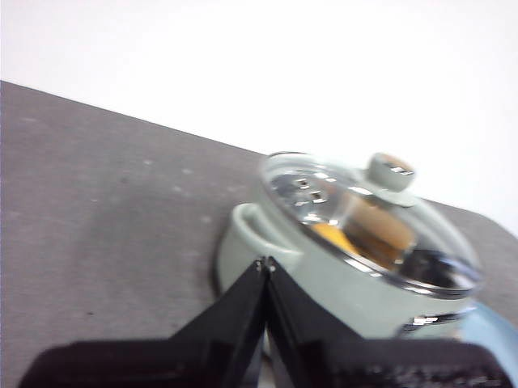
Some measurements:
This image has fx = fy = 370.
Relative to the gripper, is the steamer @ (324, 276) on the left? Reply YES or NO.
NO
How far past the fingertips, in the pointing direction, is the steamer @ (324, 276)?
127mm
